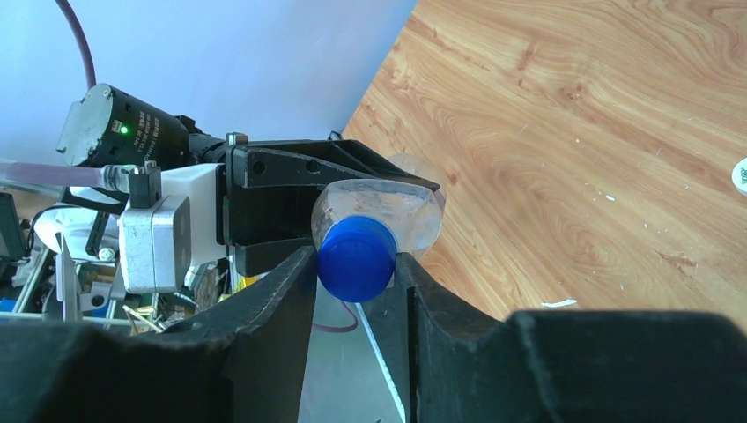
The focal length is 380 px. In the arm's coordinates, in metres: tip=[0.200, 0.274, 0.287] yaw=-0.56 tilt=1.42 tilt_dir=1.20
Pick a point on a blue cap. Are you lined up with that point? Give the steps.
Blue cap: at (358, 244)
Going straight down, the gripper lands at: (629, 324)
Error right in the picture ≈ 0.010 m (measured in the arm's xy plane; from this camera angle, the point appears left of the landing spot)
Error up in the picture ≈ 0.001 m
Picture right, in the arm's axes = (cos(yaw), sin(yaw)) = (cos(-0.56), sin(-0.56)) = (0.847, -0.531)
Picture up, in the arm's axes = (-sin(yaw), cos(yaw)) = (0.531, 0.847)
Move = error right * picture right + error up * picture up = 0.010 * (0.847, -0.531) + 0.001 * (0.531, 0.847) = (0.009, -0.004) m
Goal = tip + move = (0.200, 0.274) + (0.009, -0.004) = (0.209, 0.270) m
Distance to move = sqrt(0.009^2 + (-0.004)^2) = 0.010 m
Lined up (within 0.02 m)? 0.010 < 0.02, so yes
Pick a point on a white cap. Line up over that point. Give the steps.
White cap: at (740, 169)
Going straight down, the gripper lands at: (629, 324)
Error right in the picture ≈ 0.100 m
Error up in the picture ≈ 0.091 m
Picture right, in the arm's axes = (cos(yaw), sin(yaw)) = (cos(-0.56), sin(-0.56)) = (0.847, -0.531)
Picture up, in the arm's axes = (-sin(yaw), cos(yaw)) = (0.531, 0.847)
Move = error right * picture right + error up * picture up = 0.100 * (0.847, -0.531) + 0.091 * (0.531, 0.847) = (0.133, 0.024) m
Goal = tip + move = (0.200, 0.274) + (0.133, 0.024) = (0.333, 0.298) m
Distance to move = sqrt(0.133^2 + 0.024^2) = 0.135 m
Already lined up (within 0.02 m)? 0.135 >= 0.02, so no
